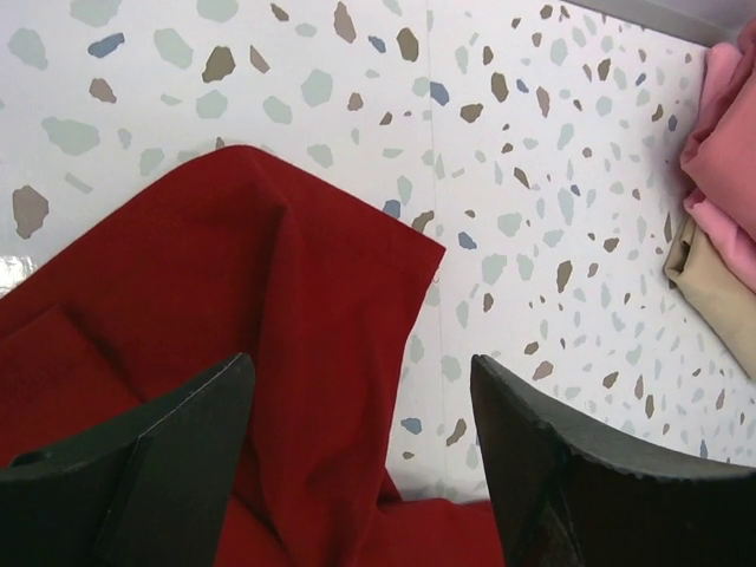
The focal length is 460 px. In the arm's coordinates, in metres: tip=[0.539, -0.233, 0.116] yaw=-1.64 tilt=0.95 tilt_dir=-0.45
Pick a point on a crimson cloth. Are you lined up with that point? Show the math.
Crimson cloth: at (240, 254)
Where the gripper would land, going straight down: (285, 338)
Gap right in the picture ~ -0.020 m
Gap up in the picture ~ 0.041 m
Picture right, in the arm's axes = (cos(yaw), sin(yaw)) = (cos(-1.64), sin(-1.64)) = (-0.069, -0.998)
Picture up, in the arm's axes = (-sin(yaw), cos(yaw)) = (0.998, -0.069)
Move = gap right * picture right + gap up * picture up = -0.020 * (-0.069, -0.998) + 0.041 * (0.998, -0.069) = (0.042, 0.017) m
New position = tip + move = (0.539, -0.233) + (0.042, 0.017) = (0.581, -0.216) m
Distance to move = sqrt(0.042**2 + 0.017**2) = 0.045 m
Lined up (within 0.02 m)? 0.045 >= 0.02, so no
